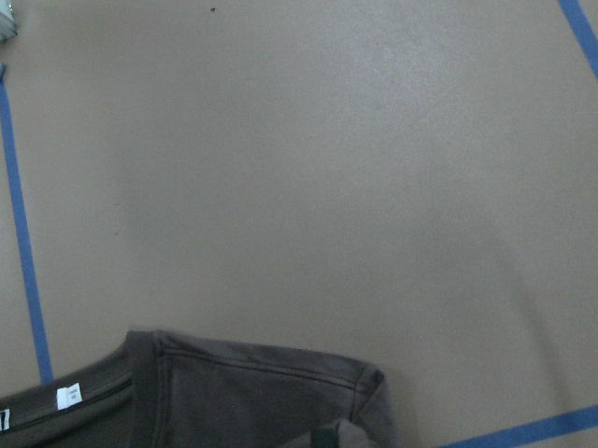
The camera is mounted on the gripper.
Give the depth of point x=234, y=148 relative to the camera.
I'd estimate 29.3 centimeters.

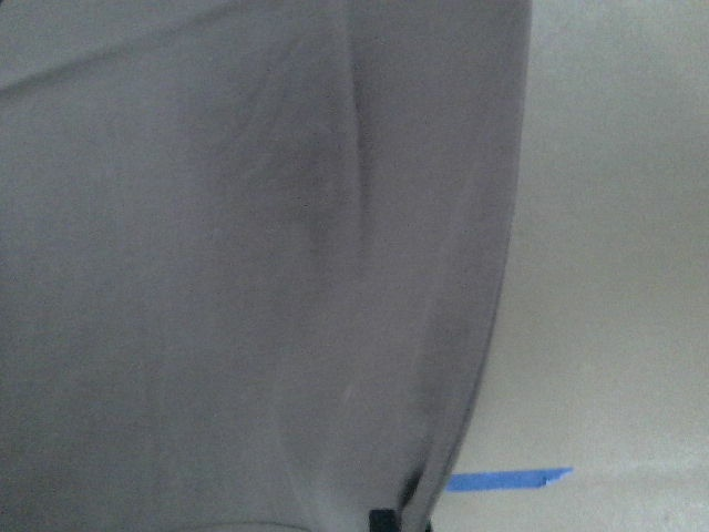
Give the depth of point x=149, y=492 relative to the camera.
I'd estimate 29.9 centimeters.

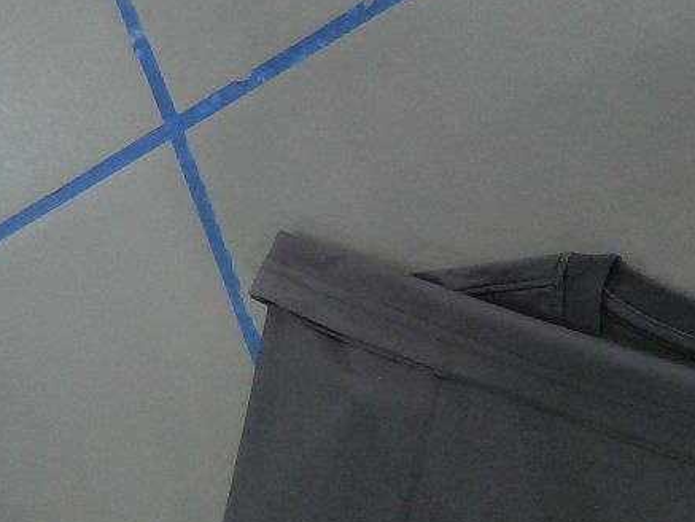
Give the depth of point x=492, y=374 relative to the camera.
I'd estimate 34.4 centimeters.

